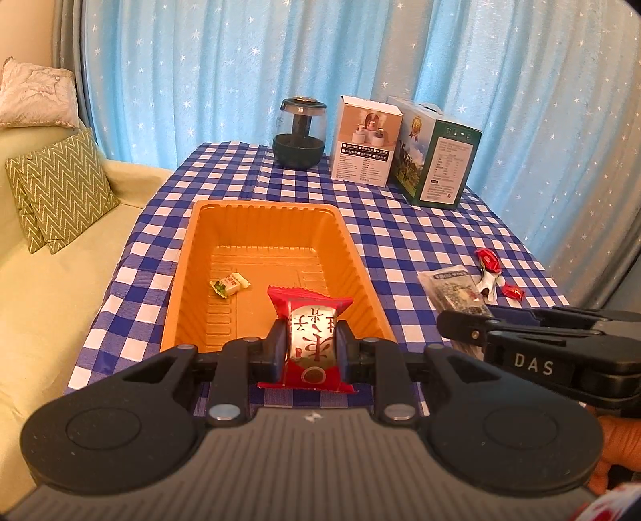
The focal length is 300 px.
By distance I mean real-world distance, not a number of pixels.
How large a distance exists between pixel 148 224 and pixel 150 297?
16.4 cm

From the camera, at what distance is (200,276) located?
0.347 m

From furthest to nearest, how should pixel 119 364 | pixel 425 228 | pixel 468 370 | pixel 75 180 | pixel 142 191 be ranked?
1. pixel 142 191
2. pixel 75 180
3. pixel 425 228
4. pixel 119 364
5. pixel 468 370

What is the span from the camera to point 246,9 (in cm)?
70.2

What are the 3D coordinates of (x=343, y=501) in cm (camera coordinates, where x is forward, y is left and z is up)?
(3.7, -0.5, -4.1)

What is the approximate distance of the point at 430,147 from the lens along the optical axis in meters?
0.554

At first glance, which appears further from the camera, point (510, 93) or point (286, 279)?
point (510, 93)

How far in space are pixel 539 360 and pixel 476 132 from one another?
58.8 cm

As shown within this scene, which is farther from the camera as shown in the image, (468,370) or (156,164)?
(156,164)

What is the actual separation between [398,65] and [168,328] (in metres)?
0.821

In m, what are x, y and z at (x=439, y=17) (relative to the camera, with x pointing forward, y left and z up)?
(0.634, -0.385, 0.716)

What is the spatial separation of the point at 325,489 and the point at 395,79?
882 millimetres

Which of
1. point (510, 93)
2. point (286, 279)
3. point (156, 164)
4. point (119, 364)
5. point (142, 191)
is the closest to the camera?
point (119, 364)

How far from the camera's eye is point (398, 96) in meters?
0.737

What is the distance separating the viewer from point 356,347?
10.6cm

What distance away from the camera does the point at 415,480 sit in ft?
0.129

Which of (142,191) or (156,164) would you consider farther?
(156,164)

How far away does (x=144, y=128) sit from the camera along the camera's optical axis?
1.039 meters

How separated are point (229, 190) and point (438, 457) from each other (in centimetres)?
58.8

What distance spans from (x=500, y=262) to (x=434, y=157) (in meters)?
0.257

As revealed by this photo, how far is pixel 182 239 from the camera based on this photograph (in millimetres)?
433

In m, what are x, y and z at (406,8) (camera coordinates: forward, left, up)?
(0.574, -0.253, 0.661)

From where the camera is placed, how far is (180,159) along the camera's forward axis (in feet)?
3.554
